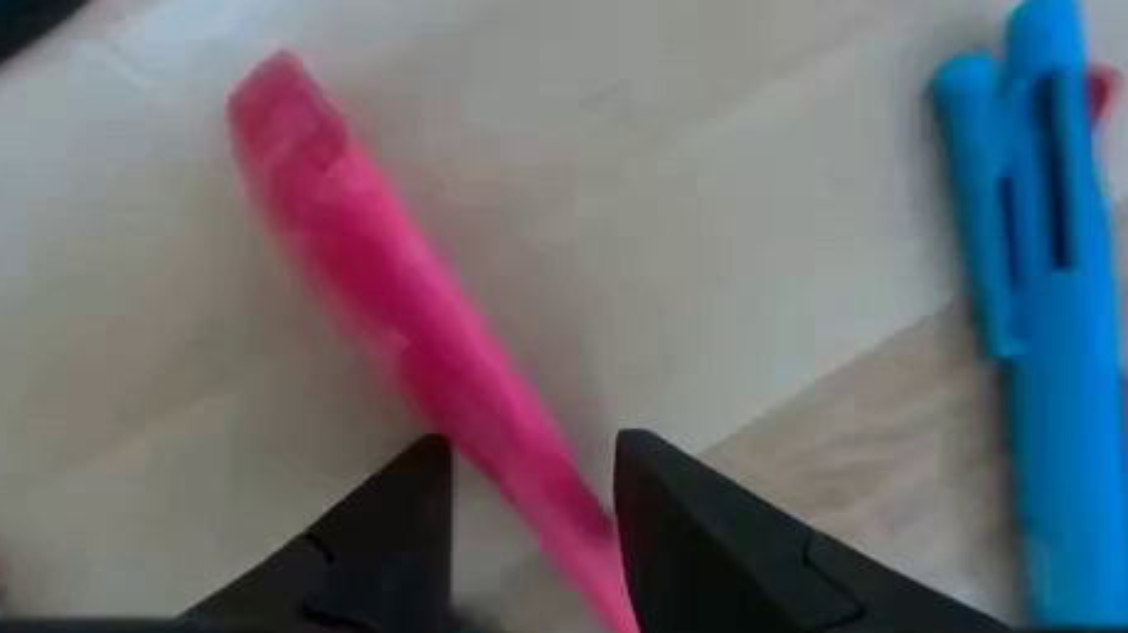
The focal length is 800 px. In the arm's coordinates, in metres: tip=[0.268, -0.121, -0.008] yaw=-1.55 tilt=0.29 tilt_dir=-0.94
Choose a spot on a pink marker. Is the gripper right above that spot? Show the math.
Pink marker: at (414, 338)
Going straight down, the gripper lands at: (539, 472)
Offset right in the image ≈ -0.017 m
Offset up in the image ≈ 0.019 m
Image right, in the arm's axes = (cos(yaw), sin(yaw)) = (cos(-1.55), sin(-1.55)) = (0.021, -1.000)
Image up, in the arm's axes = (-sin(yaw), cos(yaw)) = (1.000, 0.021)
Move = offset right × image right + offset up × image up = -0.017 × (0.021, -1.000) + 0.019 × (1.000, 0.021) = (0.019, 0.017) m
Target = tip + move = (0.268, -0.121) + (0.019, 0.017) = (0.287, -0.104) m
Distance to move = √(0.019² + 0.017²) = 0.025 m
Lined up (within 0.02 m)? 0.025 ≥ 0.02, so no
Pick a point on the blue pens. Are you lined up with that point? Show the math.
Blue pens: at (1040, 252)
Going straight down, the gripper lands at: (539, 472)
Offset right in the image ≈ 0.072 m
Offset up in the image ≈ 0.030 m
Image right, in the arm's axes = (cos(yaw), sin(yaw)) = (cos(-1.55), sin(-1.55)) = (0.021, -1.000)
Image up, in the arm's axes = (-sin(yaw), cos(yaw)) = (1.000, 0.021)
Move = offset right × image right + offset up × image up = 0.072 × (0.021, -1.000) + 0.030 × (1.000, 0.021) = (0.032, -0.071) m
Target = tip + move = (0.268, -0.121) + (0.032, -0.071) = (0.300, -0.192) m
Distance to move = √(0.032² + (-0.071)²) = 0.078 m
Lined up (within 0.02 m)? 0.078 ≥ 0.02, so no
